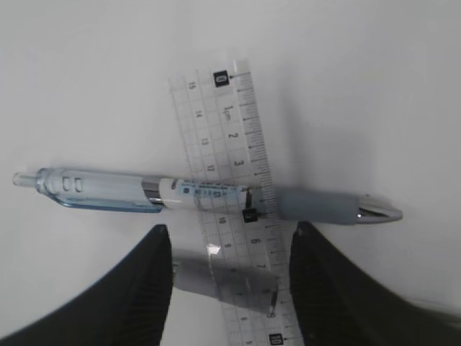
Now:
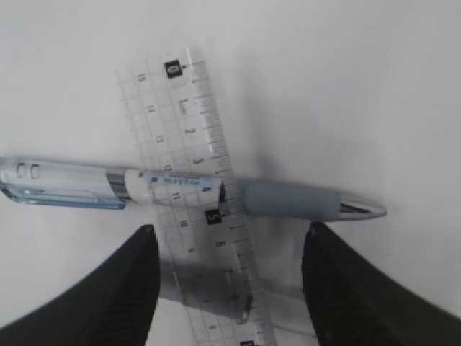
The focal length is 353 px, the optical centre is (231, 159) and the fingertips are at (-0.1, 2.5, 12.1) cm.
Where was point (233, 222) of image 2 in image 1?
[267, 222]
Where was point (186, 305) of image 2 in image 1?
[220, 298]
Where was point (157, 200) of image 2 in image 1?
[189, 205]
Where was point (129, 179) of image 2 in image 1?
[162, 187]
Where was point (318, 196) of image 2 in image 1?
[340, 201]
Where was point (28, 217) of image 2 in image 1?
[76, 221]
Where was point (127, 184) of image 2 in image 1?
[161, 192]
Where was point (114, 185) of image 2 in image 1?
[149, 192]
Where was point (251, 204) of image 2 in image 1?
[285, 207]
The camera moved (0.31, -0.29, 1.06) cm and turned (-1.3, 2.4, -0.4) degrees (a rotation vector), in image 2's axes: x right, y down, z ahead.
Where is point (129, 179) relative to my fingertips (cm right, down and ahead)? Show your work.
Same point in image 1: (162, 187)
Lens distortion: small
Corrected for the turn = (162, 187) rotated by (1.3, -2.4, 0.4) degrees = (146, 179)
Disparity in x = 146 - 129 = 17 px
Pixels from centre = 146 - 231 = -85 px
Depth = (focal length * move right - pixels from centre * move ahead) / disparity = (353 * 0.31 - (-85) * 1.06) / 17 = (109.43 - (-90.1)) / 17 = 199.53 / 17 = 11.7 cm
Right of the camera = (x - centre x) * depth / focal length = (129 - 231) * 11.7 / 353 = -3.4 cm
Down from the camera = (y - centre y) * depth / focal length = (179 - 159) * 11.7 / 353 = 0.7 cm
From the fingertips = (right, down, depth) - fingertips = (-3.4, 0.7, 11.7) - (-0.1, 2.5, 12.1) = (-3.3, -1.8, -0.4) cm
Between the fingers? no
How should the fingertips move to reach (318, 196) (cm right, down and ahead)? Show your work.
Same point in image 1: (340, 201)
Lens distortion: too large to triangulate
Depth by eye: about 11.7 cm
Right of the camera = (x - centre x) * depth / focal length = (318 - 231) * 11.7 / 353 = 2.9 cm
Down from the camera = (y - centre y) * depth / focal length = (196 - 159) * 11.7 / 353 = 1.2 cm
From the fingertips = (right, down, depth) - fingertips = (2.9, 1.2, 11.7) - (-0.1, 2.5, 12.1) = (3.0, -1.3, -0.4) cm
Between the fingers? maybe
